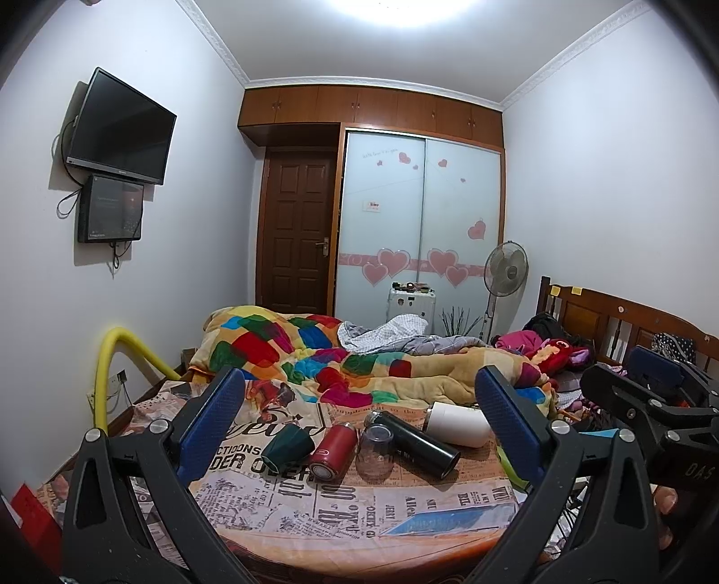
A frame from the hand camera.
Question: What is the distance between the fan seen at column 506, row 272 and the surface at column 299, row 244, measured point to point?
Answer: approx. 6.8 ft

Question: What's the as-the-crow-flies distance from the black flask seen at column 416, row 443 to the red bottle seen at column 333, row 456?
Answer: approx. 0.5 ft

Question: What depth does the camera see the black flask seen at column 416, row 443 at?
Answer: approx. 1.4 ft

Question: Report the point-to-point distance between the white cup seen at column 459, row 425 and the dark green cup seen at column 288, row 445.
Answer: approx. 1.1 ft

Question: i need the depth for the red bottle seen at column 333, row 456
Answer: approx. 1.3 ft

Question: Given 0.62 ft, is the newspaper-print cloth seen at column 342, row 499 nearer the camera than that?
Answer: no

